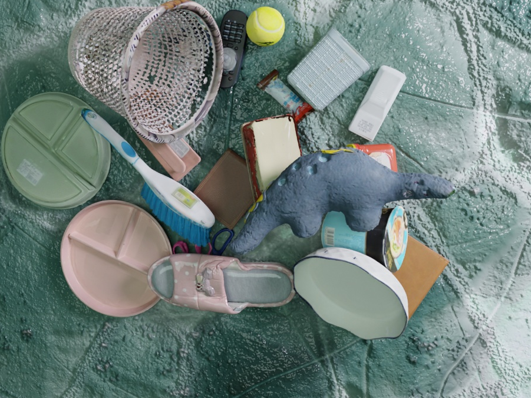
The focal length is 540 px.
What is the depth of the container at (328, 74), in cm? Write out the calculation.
Endpoints: (301, 96), (353, 46)
True span ~ 12.0 cm
Apparent span = sqrt((353 - 301)**2 + (96 - 46)**2) = 72 px
Depth = focal length * true span / apparent span = 540 * 12.0 / 72 = 90.0 cm
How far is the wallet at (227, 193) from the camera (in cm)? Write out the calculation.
Endpoints: (246, 161), (209, 208)
True span ~ 10.9 cm
Apparent span = sqrt((246 - 209)**2 + (208 - 161)**2) = 60 px
Depth = focal length * true span / apparent span = 540 * 10.9 / 60 = 98.1 cm
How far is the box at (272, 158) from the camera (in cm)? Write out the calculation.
Endpoints: (245, 122), (259, 196)
True span ~ 12.9 cm
Apparent span = sqrt((259 - 245)**2 + (196 - 122)**2) = 75 px
Depth = focal length * true span / apparent span = 540 * 12.9 / 75 = 92.9 cm
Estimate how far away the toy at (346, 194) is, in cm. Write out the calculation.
Endpoints: (241, 228), (454, 190)
True span ~ 33.7 cm
Apparent span = sqrt((454 - 241)**2 + (228 - 190)**2) = 216 px
Depth = focal length * true span / apparent span = 540 * 33.7 / 216 = 84.2 cm
